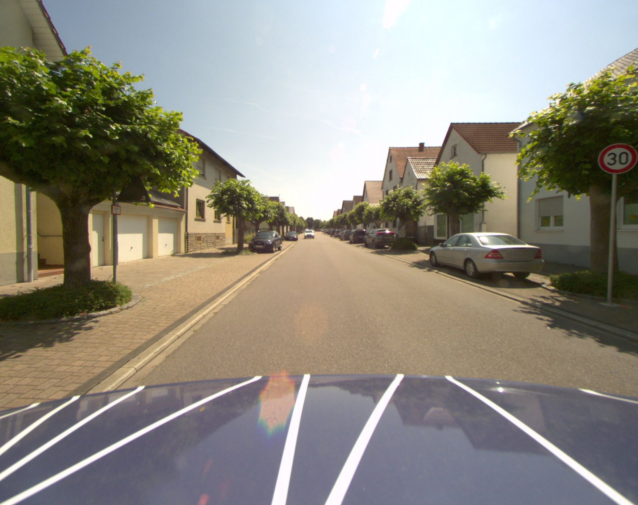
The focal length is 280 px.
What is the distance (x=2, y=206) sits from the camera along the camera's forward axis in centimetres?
649

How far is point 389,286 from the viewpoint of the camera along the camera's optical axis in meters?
8.15

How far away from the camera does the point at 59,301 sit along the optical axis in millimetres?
4925

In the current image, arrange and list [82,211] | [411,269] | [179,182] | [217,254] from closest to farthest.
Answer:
[82,211], [179,182], [411,269], [217,254]

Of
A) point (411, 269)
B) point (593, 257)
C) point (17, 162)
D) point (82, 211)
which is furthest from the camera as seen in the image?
point (411, 269)

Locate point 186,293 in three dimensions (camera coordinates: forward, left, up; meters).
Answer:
(7.37, 3.60, -1.09)

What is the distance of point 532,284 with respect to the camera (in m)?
8.50

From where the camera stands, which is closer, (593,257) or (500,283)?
(593,257)

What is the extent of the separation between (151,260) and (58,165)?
10.4 meters

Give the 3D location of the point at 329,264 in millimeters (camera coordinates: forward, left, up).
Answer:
(13276, -453, -531)

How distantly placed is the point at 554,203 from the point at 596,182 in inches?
271

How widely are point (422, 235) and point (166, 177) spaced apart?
24.4 metres

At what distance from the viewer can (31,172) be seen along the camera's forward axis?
4.00 meters

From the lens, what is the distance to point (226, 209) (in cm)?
1646

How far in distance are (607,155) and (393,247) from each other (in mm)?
15376

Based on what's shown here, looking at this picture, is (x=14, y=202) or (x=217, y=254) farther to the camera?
(x=217, y=254)

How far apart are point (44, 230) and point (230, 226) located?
16901mm

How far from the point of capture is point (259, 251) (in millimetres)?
20910

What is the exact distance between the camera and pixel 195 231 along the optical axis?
18071 millimetres

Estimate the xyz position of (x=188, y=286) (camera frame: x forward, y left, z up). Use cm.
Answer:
(823, 396, -102)

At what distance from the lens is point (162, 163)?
5.02 m

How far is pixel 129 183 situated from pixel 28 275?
495cm

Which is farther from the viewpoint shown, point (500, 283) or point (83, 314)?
point (500, 283)
